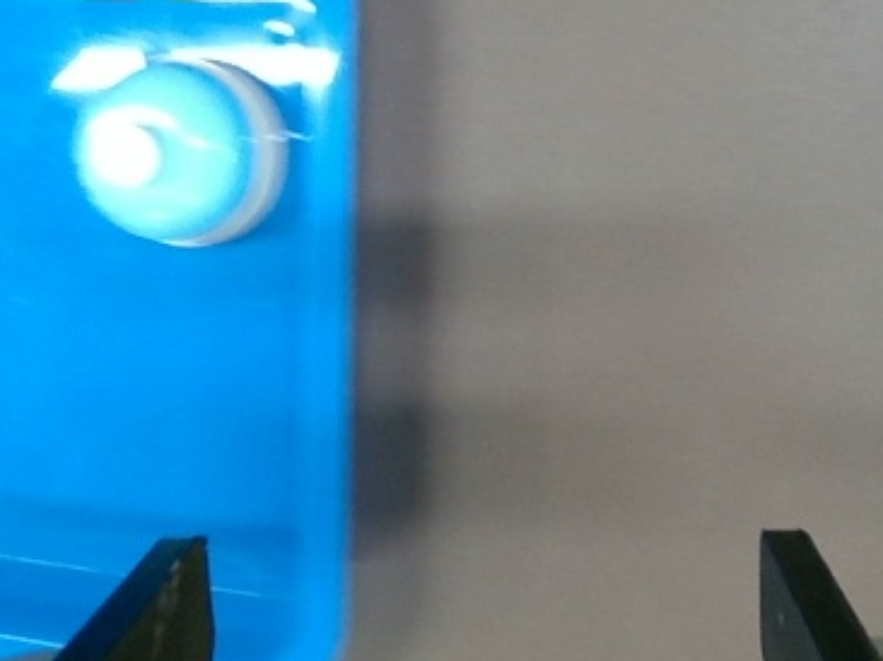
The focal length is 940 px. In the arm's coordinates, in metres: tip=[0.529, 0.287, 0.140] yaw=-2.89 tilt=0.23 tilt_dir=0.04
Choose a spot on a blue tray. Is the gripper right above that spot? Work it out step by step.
Blue tray: pixel (61, 119)
Spot straight below the gripper: (605, 363)
Error right in the image ≈ -0.193 m
Error up in the image ≈ 0.083 m
Image right, in the arm's axes = (cos(yaw), sin(yaw)) = (cos(-2.89), sin(-2.89)) = (-0.969, -0.249)
Image up, in the arm's axes = (-sin(yaw), cos(yaw)) = (0.249, -0.969)
Move = error right × image right + error up × image up = -0.193 × (-0.969, -0.249) + 0.083 × (0.249, -0.969) = (0.208, -0.032) m
New position = tip + move = (0.529, 0.287) + (0.208, -0.032) = (0.737, 0.255) m
Length of the move = √(0.208² + (-0.032)²) = 0.210 m
Lined up (within 0.02 m)? 0.210 ≥ 0.02, so no
